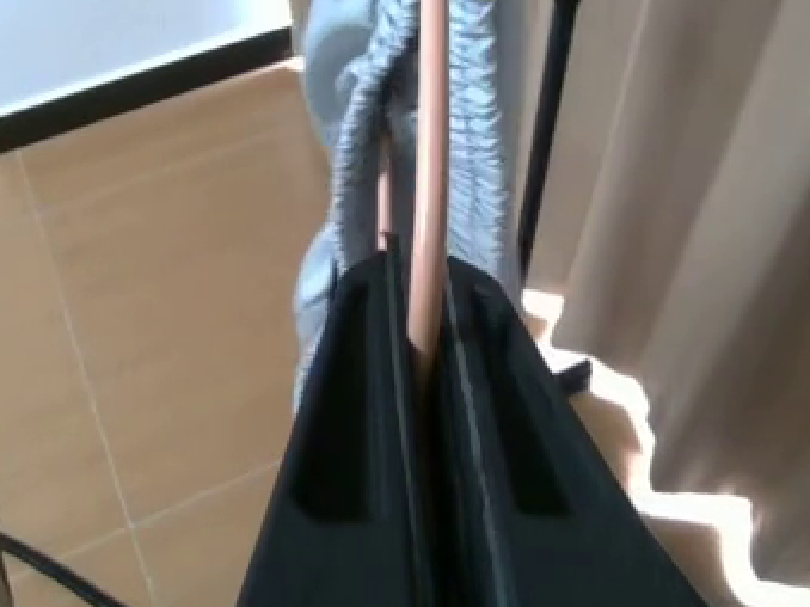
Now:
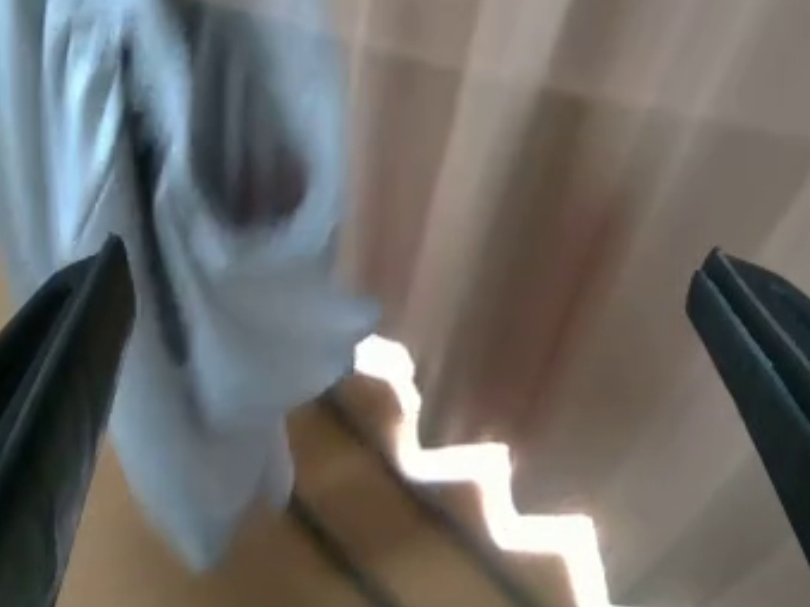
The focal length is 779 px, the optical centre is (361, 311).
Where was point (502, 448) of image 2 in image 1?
[745, 503]
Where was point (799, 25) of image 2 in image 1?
out of view
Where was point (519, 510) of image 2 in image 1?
[758, 572]
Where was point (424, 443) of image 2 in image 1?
[656, 484]
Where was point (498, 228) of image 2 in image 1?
[769, 266]
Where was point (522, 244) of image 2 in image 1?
[796, 287]
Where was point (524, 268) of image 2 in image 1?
[796, 313]
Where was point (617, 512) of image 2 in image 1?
out of view
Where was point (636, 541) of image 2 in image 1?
out of view
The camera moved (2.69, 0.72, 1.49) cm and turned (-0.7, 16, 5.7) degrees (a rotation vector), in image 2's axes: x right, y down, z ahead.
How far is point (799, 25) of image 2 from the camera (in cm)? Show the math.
Match in image 1: out of view, so can't triangulate
Depth ≈ 55.6 cm
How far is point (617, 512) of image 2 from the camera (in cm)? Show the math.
Match in image 1: out of view, so can't triangulate
Depth ≈ 100.3 cm
